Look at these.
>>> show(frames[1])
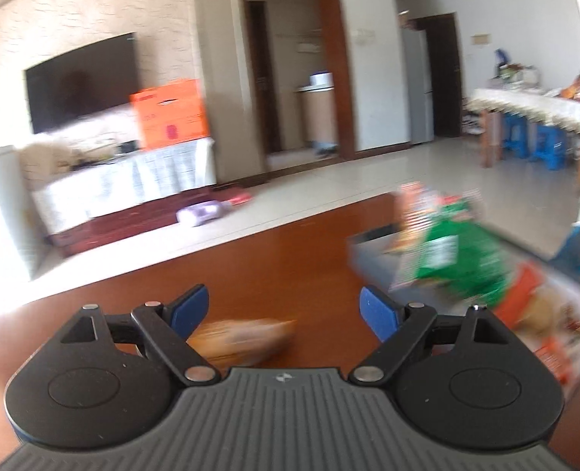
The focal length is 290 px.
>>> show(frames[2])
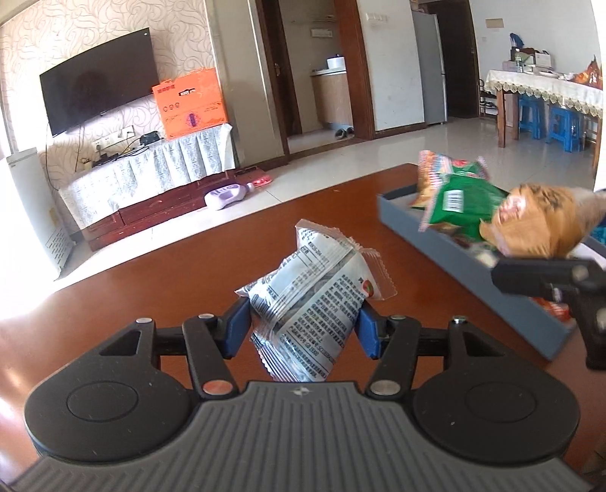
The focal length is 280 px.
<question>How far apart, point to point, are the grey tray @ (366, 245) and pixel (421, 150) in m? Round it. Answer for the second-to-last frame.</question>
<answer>~3.2 meters.</answer>
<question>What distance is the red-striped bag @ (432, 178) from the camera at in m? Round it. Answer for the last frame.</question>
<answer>~0.3 meters.</answer>
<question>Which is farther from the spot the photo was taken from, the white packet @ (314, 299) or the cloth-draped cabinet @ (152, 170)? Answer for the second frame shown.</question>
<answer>The cloth-draped cabinet.</answer>
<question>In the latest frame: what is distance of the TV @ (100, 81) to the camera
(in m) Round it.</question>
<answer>~1.4 meters.</answer>
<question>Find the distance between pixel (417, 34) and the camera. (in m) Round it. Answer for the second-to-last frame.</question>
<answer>~2.5 meters.</answer>
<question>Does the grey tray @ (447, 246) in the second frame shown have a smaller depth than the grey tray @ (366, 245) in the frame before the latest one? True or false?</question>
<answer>True.</answer>
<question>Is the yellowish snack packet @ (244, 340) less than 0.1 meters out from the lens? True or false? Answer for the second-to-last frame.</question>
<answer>False.</answer>
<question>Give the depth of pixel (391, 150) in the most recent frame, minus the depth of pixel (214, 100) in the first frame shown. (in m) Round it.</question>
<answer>0.4 meters.</answer>
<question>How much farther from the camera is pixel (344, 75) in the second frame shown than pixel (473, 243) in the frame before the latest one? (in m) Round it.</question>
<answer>2.6 meters.</answer>
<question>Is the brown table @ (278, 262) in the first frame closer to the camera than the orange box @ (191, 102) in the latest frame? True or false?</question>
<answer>True.</answer>
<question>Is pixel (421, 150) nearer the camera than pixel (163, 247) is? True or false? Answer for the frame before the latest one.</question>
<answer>False.</answer>
